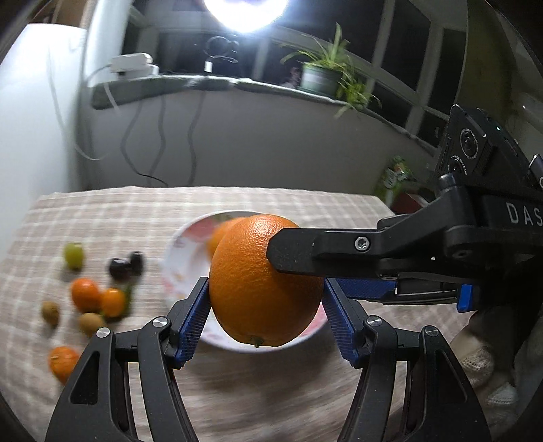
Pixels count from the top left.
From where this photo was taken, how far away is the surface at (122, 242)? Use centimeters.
Maybe 22.1 cm.

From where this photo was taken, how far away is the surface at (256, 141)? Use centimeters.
Maybe 59.8 cm.

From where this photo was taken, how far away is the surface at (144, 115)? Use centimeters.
Maybe 43.0 cm.

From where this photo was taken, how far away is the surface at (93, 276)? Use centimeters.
Maybe 17.3 cm.

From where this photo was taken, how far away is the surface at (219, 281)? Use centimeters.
Maybe 9.8 cm.

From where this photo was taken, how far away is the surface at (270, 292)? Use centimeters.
Maybe 9.0 cm.

